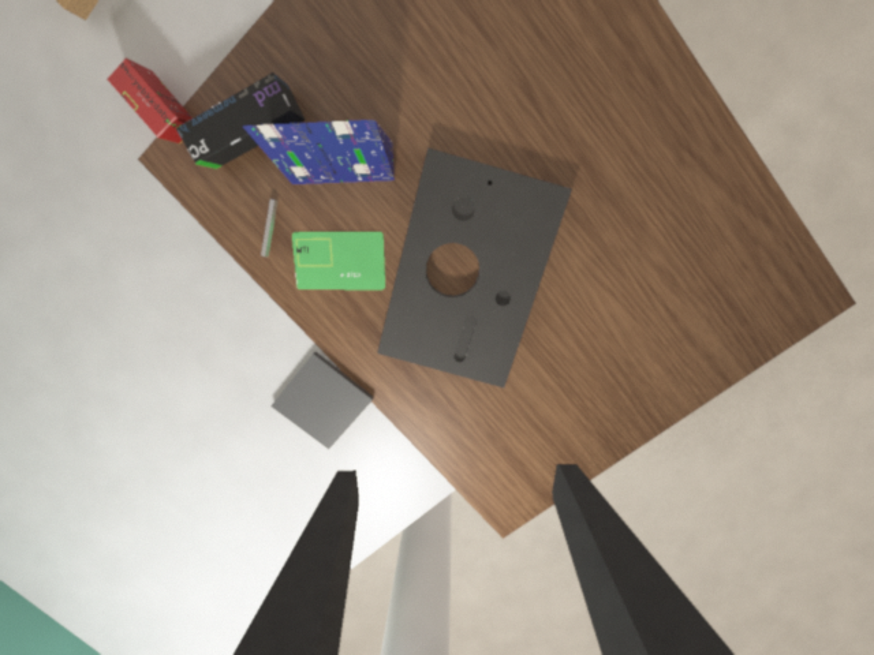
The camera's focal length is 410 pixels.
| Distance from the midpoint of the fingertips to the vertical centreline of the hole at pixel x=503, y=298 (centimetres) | 4.5 |
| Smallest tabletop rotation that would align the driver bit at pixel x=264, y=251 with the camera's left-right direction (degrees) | 74 |
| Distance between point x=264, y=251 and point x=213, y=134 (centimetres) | 10.2 |
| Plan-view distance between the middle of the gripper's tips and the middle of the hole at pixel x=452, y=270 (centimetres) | 4.0 |
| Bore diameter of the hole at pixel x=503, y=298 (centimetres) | 1.4 |
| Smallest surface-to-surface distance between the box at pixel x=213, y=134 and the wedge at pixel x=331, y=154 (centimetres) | 1.2 |
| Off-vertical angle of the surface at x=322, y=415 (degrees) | 90 |
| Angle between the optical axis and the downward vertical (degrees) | 15 |
